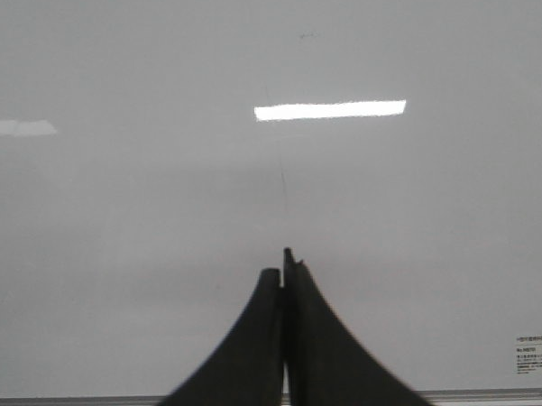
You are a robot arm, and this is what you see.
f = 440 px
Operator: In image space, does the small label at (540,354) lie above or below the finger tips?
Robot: In the camera image, the small label at (540,354) is below the finger tips.
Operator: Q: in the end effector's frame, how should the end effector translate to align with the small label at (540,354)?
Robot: Adjust 17.1 cm to the right and 14.4 cm down.
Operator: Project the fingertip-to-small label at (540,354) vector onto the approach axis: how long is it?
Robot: 14.3 cm forward.
